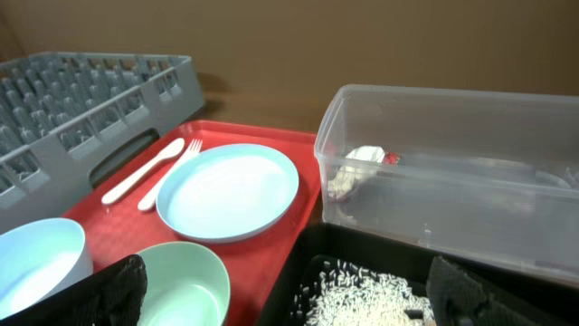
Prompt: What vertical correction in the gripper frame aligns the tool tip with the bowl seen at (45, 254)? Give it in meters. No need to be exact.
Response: down: 0.15 m

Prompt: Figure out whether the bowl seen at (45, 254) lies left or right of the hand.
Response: left

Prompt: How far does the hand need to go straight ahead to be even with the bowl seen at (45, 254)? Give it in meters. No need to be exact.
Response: 0.17 m

